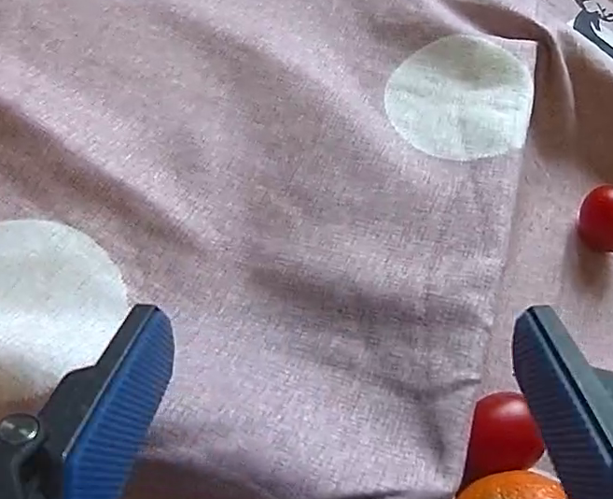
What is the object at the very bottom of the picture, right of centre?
It is a round orange fruit that is only partly in view.

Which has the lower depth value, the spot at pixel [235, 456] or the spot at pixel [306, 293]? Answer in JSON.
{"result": "spot at pixel [235, 456]"}

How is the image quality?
Well lit but slightly soft.

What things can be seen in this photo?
There is a pinkish cloth with pale spots, two red tomatoes, part of an orange fruit, and the gripper's two blue fingers.

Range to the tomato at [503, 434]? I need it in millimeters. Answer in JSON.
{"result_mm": 156}

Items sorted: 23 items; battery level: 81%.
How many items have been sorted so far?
So far, 23 items have been sorted.

